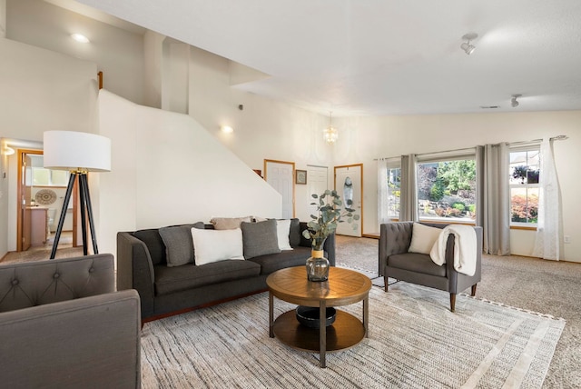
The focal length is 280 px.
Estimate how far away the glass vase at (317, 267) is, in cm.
221.5
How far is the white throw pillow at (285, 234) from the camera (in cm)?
355.1
